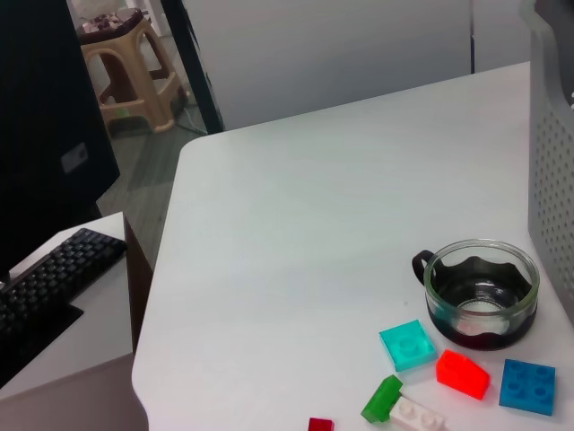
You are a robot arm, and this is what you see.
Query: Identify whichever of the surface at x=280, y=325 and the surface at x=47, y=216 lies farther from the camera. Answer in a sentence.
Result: From the camera's viewpoint, the farther of the surface at x=280, y=325 and the surface at x=47, y=216 is the surface at x=47, y=216.
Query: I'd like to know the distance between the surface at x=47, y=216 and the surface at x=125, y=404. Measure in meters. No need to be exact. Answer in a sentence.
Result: The estimated distance from the surface at x=125, y=404 to the surface at x=47, y=216 is 0.30 metres.
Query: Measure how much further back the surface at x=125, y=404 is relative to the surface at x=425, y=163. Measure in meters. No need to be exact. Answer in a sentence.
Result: Along the viewing axis, the surface at x=125, y=404 lies beyond the surface at x=425, y=163 by 0.22 metres.
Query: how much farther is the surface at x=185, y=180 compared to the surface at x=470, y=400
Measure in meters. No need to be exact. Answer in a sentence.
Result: The front-to-back separation from the surface at x=470, y=400 back to the surface at x=185, y=180 is 0.30 metres.
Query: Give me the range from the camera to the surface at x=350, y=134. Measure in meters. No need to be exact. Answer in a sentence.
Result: The camera's distance to the surface at x=350, y=134 comes out to 0.66 metres.
